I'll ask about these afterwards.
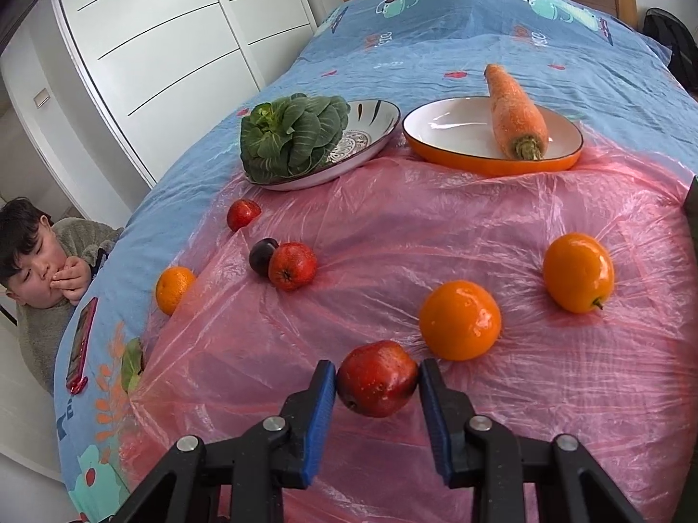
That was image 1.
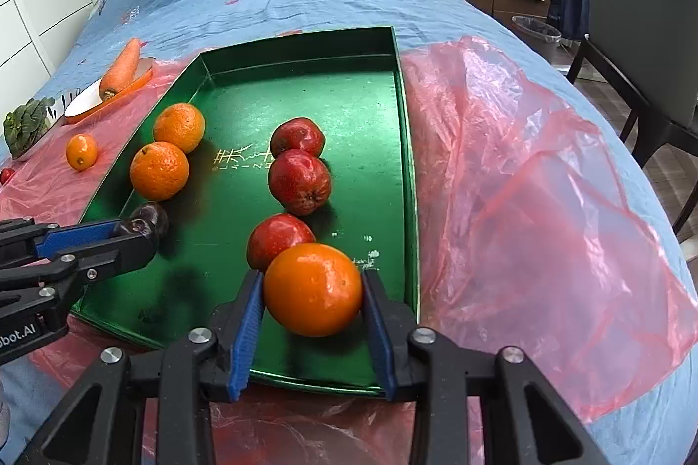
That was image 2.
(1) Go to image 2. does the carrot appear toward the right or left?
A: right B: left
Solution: B
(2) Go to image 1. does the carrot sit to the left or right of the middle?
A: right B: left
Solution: A
